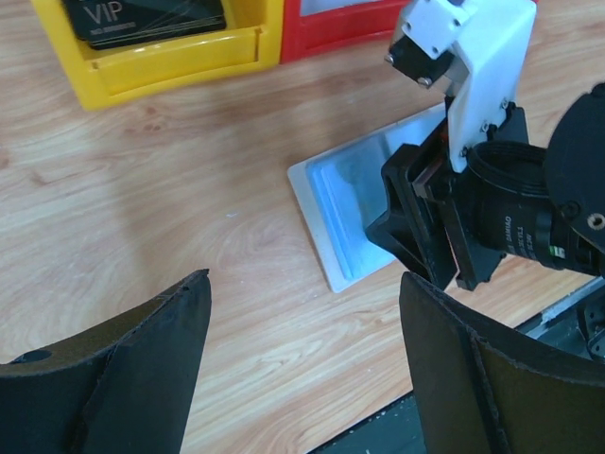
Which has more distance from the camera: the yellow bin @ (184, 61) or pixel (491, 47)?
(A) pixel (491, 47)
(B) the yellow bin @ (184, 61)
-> B
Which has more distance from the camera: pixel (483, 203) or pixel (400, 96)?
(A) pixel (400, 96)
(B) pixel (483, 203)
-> A
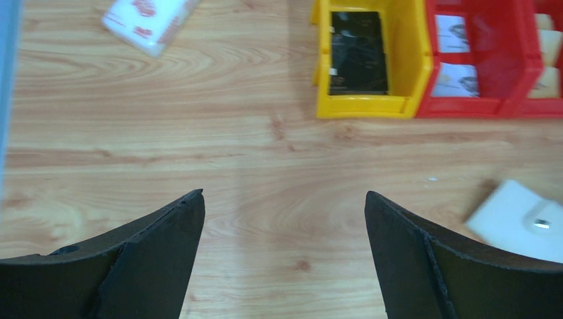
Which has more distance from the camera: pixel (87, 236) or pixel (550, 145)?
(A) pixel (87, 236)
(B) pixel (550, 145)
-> B
